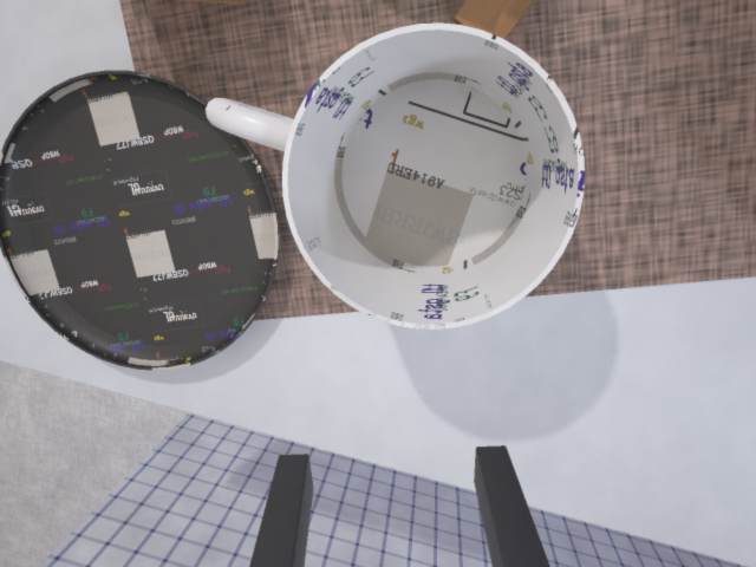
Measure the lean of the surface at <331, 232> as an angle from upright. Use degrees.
4
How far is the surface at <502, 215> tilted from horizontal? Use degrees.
0
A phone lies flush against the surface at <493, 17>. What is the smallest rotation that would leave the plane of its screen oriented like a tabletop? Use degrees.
0
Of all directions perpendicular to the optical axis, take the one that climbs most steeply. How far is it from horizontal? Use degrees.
16
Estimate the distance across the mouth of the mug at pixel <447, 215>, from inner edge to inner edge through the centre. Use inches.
3
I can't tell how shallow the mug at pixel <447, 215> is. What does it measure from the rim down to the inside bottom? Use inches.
3
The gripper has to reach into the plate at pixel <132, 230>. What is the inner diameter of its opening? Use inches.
5
